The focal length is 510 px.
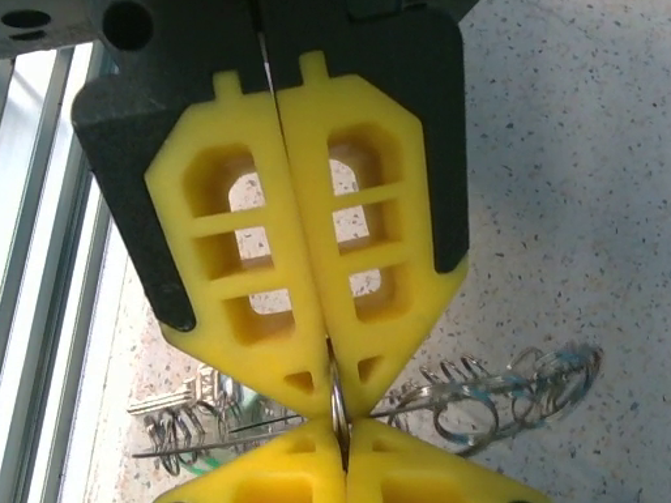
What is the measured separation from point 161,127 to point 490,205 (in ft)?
0.731

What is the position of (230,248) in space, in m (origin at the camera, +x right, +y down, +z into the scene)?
(-0.017, 0.000, 0.085)

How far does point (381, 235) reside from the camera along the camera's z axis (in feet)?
0.284

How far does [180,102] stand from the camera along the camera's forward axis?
6.9cm

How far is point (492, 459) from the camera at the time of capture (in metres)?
0.237

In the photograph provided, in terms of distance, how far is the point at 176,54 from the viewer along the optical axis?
67 mm

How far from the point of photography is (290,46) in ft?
0.220

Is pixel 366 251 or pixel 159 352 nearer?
pixel 366 251

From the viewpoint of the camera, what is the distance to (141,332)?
24.4 cm

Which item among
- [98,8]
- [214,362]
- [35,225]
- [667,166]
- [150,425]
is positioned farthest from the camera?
[667,166]

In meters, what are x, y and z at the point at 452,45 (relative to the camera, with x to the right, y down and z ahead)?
(0.016, -0.029, 0.071)

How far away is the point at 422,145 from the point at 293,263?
0.087 ft

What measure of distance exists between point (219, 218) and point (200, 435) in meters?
0.186

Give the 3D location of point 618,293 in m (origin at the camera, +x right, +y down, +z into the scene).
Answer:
(0.144, 0.021, 0.258)

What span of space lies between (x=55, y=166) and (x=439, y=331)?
0.212 m

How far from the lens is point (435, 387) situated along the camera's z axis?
244mm

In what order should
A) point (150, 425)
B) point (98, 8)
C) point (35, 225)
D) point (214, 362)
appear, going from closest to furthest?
point (98, 8), point (214, 362), point (150, 425), point (35, 225)

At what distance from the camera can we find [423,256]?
84 mm

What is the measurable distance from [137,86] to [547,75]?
0.273 m

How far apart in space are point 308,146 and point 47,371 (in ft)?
0.741

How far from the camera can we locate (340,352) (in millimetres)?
88

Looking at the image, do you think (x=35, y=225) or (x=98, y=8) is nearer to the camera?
(x=98, y=8)

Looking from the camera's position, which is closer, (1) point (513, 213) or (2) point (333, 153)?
(2) point (333, 153)
